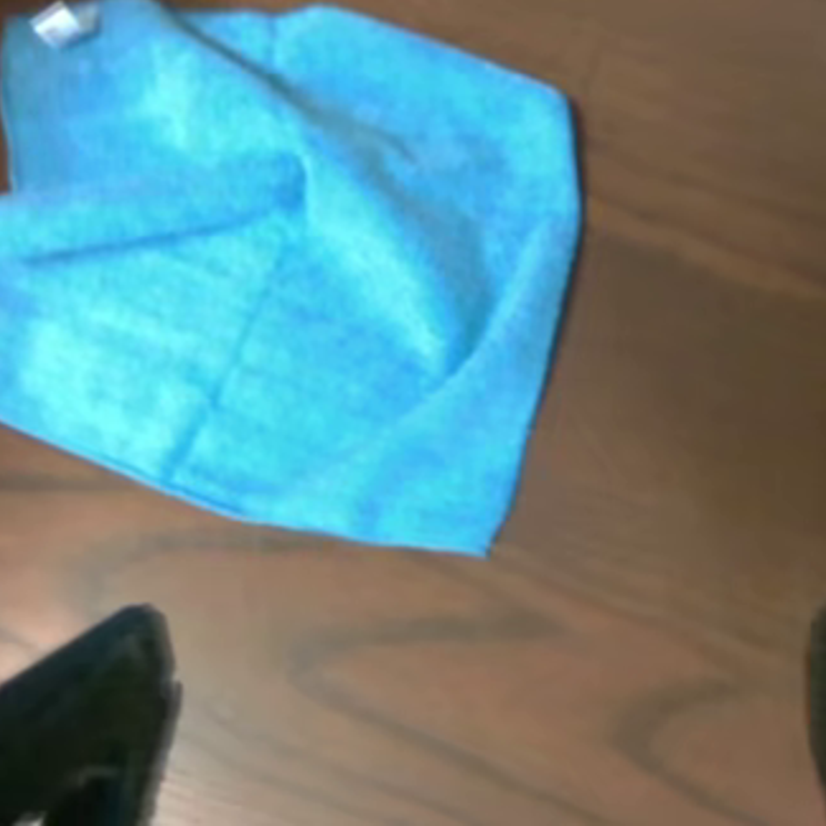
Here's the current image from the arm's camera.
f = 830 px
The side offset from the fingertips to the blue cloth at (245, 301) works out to 4.3 inches to the left.
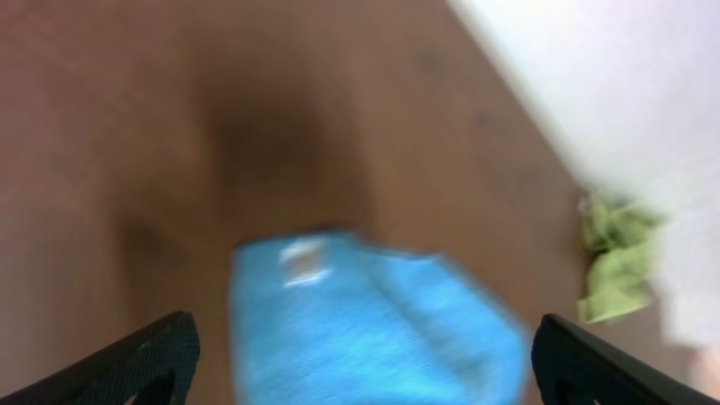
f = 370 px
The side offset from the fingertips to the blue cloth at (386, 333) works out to 0.6 inches to the right.
